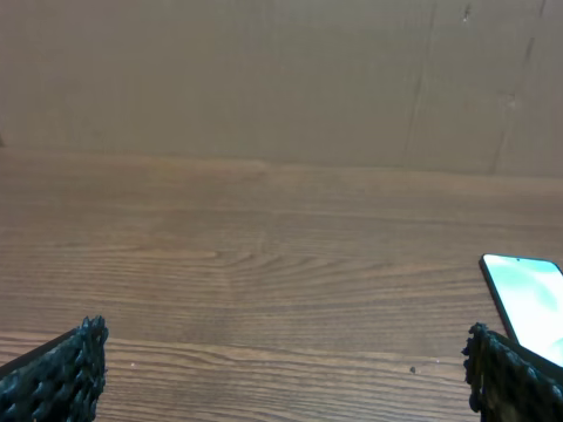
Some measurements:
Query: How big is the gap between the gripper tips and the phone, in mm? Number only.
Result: 329
